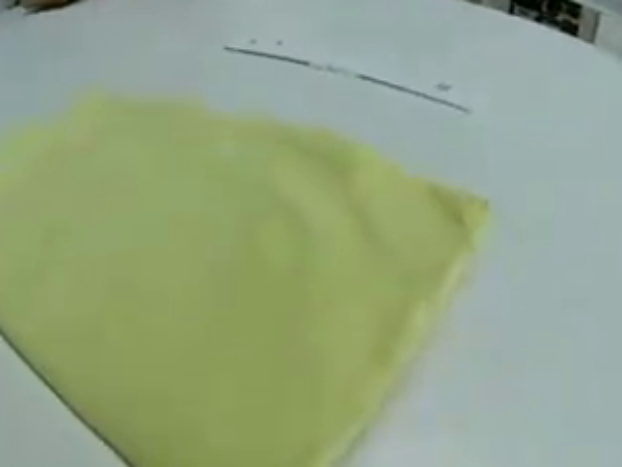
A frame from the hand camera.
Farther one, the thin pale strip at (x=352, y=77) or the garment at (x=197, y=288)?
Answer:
The thin pale strip is further away.
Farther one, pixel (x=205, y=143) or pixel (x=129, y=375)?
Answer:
Pixel (x=205, y=143) is further away.
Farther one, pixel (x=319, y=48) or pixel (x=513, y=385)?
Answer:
Pixel (x=319, y=48) is further away.
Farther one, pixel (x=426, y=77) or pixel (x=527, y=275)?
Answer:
Pixel (x=426, y=77) is further away.
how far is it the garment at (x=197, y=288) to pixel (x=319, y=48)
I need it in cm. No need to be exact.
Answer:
Roughly 37cm in a straight line.
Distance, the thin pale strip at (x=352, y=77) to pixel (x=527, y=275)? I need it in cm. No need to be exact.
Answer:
27cm
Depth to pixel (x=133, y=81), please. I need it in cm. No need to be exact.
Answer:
Its depth is about 41cm.
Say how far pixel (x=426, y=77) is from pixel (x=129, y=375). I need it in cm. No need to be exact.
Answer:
approx 39cm
